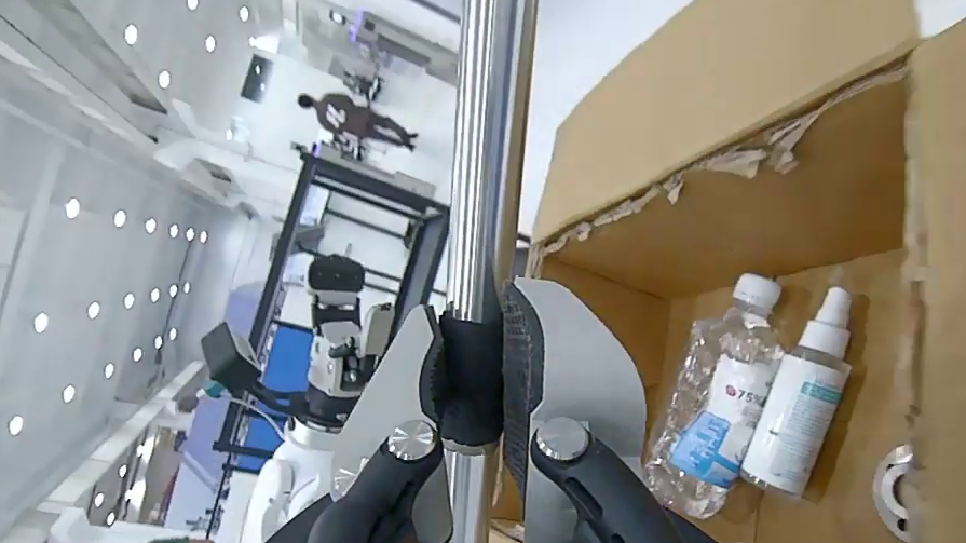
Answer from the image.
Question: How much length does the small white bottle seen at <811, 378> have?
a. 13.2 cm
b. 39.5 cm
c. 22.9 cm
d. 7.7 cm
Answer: a

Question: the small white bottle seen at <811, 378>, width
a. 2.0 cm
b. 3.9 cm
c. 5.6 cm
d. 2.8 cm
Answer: b

